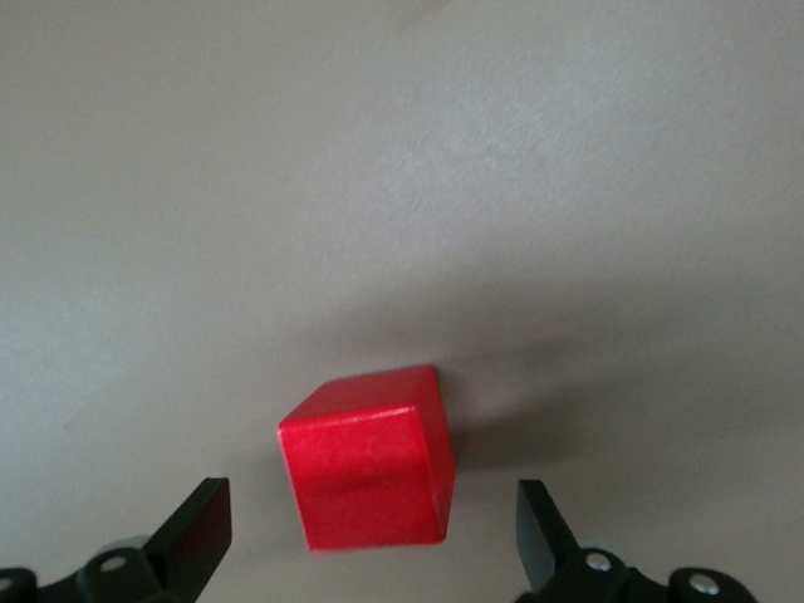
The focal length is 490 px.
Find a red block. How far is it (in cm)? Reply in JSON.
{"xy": [367, 449], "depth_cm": 15.3}
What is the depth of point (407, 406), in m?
0.15
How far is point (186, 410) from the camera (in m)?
0.22
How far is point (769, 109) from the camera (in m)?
0.17
